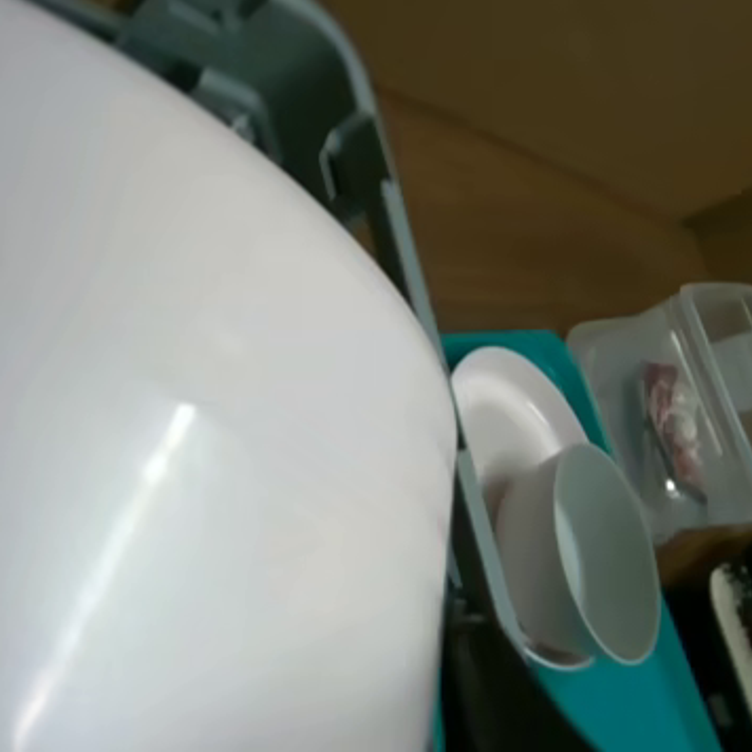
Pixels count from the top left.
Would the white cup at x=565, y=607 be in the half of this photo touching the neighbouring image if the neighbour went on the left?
No

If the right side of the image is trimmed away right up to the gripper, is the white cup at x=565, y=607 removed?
Yes

